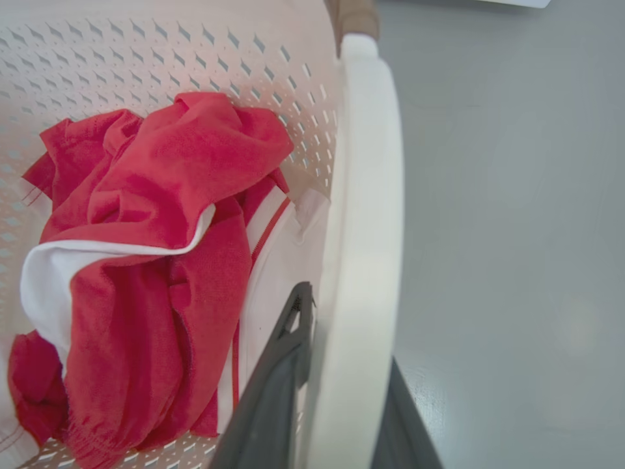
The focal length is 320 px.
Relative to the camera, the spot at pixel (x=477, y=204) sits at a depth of 28 cm.
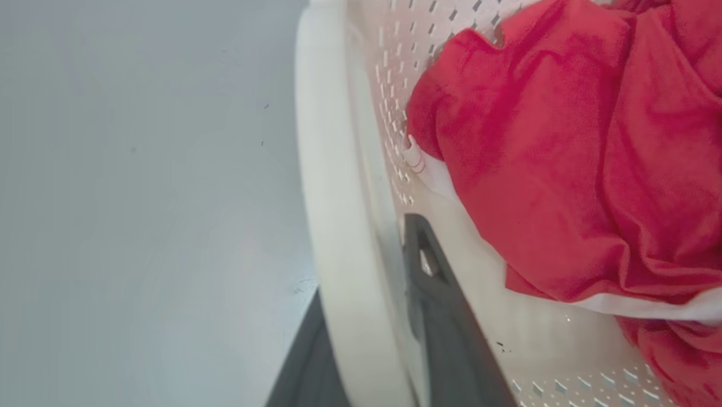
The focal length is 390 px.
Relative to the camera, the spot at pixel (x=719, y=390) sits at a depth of 14 cm.
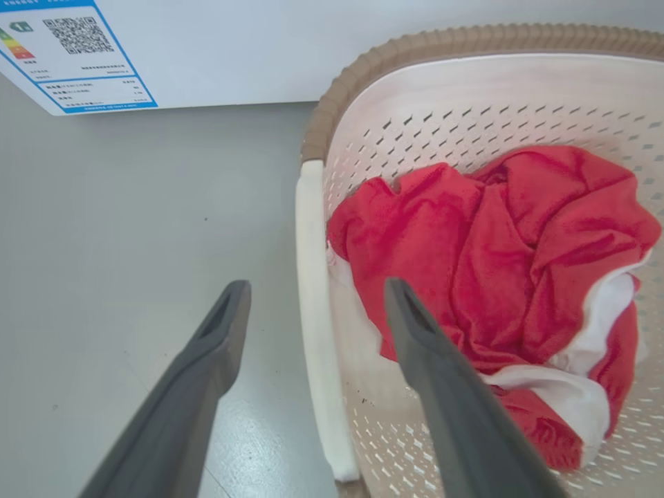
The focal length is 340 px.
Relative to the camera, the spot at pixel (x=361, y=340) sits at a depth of 25 cm.
